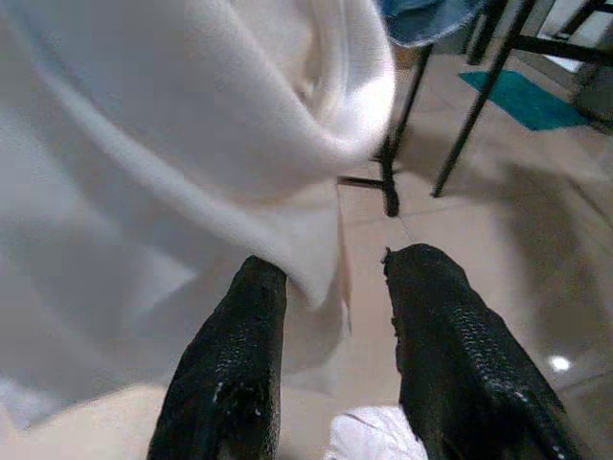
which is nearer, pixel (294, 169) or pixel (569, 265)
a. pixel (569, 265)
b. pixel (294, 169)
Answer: b.
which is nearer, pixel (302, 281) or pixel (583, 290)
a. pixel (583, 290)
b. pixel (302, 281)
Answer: b.
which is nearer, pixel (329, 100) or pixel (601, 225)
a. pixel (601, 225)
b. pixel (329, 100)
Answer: b.
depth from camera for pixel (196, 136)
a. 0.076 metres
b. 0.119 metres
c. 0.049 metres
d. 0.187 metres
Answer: a.
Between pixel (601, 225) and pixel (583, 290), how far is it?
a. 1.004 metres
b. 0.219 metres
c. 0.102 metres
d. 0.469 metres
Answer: b.
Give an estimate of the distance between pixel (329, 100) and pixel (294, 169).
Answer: 0.021 metres.
